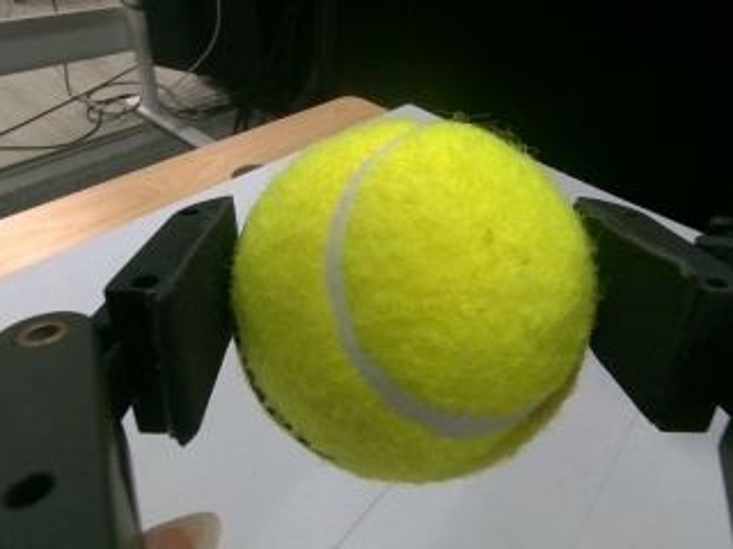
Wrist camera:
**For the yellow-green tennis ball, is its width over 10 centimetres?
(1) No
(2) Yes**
1

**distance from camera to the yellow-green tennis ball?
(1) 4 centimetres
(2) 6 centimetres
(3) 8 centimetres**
2

